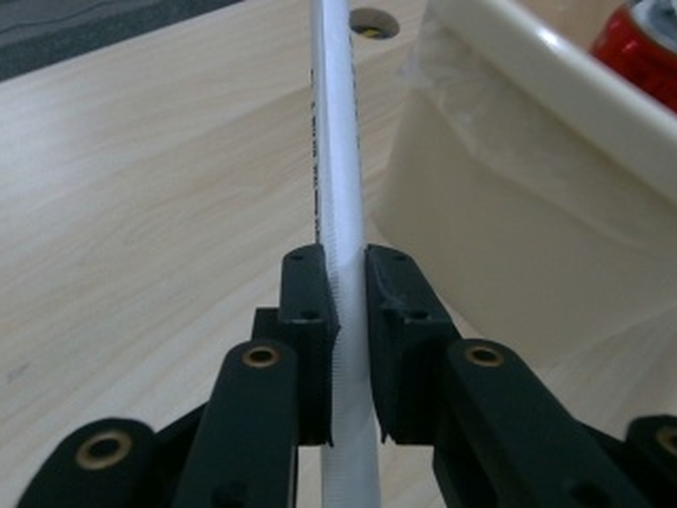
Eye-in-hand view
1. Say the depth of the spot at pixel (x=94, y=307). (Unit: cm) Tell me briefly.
23.0 centimetres or so.
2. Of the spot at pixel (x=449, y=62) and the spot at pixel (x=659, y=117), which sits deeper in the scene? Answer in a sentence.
The spot at pixel (x=449, y=62) is further away.
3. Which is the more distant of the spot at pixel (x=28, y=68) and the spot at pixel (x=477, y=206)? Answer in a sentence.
The farther one is the spot at pixel (x=28, y=68).
